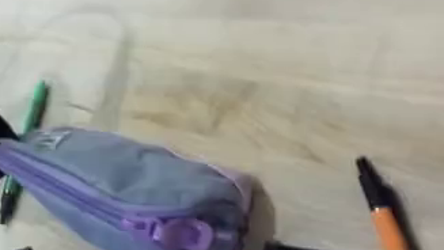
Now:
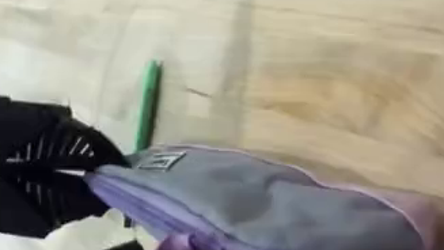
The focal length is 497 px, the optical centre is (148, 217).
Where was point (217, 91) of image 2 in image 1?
[97, 106]
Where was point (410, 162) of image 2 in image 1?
[238, 152]
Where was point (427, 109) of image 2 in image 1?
[249, 116]
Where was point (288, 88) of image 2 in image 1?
[155, 104]
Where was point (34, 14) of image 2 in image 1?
out of view
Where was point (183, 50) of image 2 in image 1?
[71, 74]
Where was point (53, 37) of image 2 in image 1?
out of view
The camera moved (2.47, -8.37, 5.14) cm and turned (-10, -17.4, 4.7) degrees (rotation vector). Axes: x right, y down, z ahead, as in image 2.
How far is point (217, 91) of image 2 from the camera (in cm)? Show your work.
Same point in image 1: (97, 106)
Lens distortion: small
Corrected for the turn = (97, 106) rotated by (10, 17.4, -4.7) degrees = (238, 6)
Disparity in y = 6 - 91 = -85 px
Pixels from centre = 6 - 217 = -211 px
Depth = (focal length * move down - pixels from centre * move ahead) / disparity = (497 * (-8.37) - (-211) * 5.14) / (-85) = (-4159.89 - (-1084.54)) / (-85) = -3075.35 / (-85) = 36.2 cm
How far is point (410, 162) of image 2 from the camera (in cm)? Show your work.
Same point in image 1: (238, 152)
Lens distortion: small
Corrected for the turn = (238, 152) rotated by (10, 17.4, -4.7) degrees = (406, 32)
Disparity in y = 32 - 162 = -130 px
Pixels from centre = 32 - 217 = -185 px
Depth = (focal length * move down - pixels from centre * move ahead) / disparity = (497 * (-8.37) - (-185) * 5.14) / (-130) = (-4159.89 - (-950.9)) / (-130) = -3208.99 / (-130) = 24.7 cm
